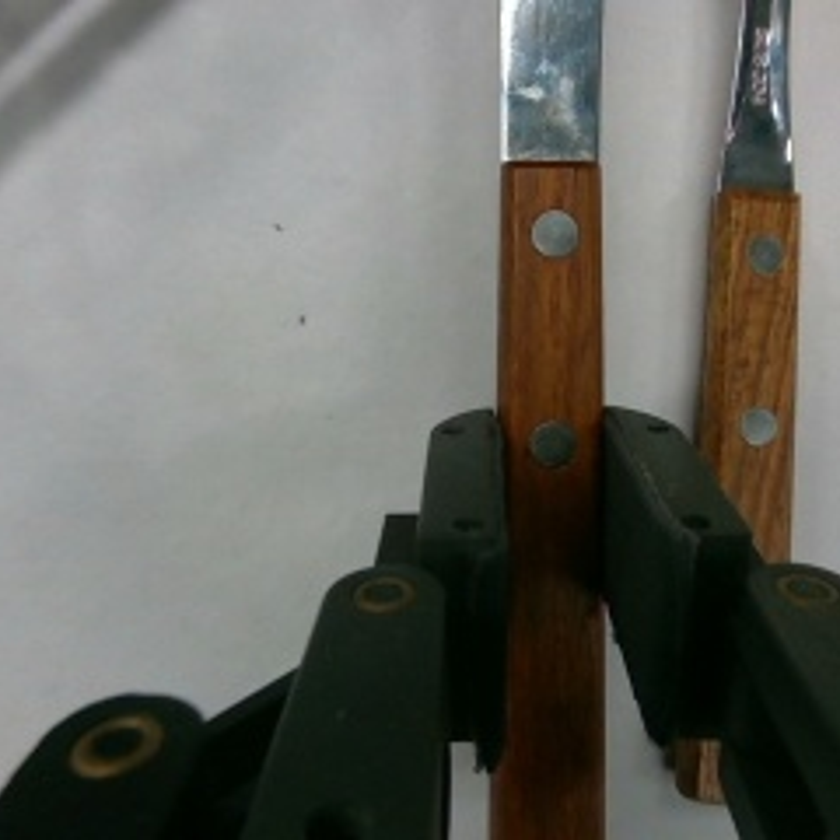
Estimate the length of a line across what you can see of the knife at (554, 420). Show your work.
True size ≈ 1.1 cm
Edge pixels: (502, 420), (600, 420)
Apparent size = 600 - 502 = 98 px
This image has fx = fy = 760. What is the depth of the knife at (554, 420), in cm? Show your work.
Depth = focal length * true size / apparent size = 760 * 1.1 / 98 = 8.5 cm
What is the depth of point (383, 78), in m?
0.125
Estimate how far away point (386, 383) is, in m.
0.125
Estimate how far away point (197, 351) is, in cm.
12.4
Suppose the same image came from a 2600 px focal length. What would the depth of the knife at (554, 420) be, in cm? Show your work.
Depth = focal length * true size / apparent size = 2600 * 1.1 / 98 = 29.2 cm
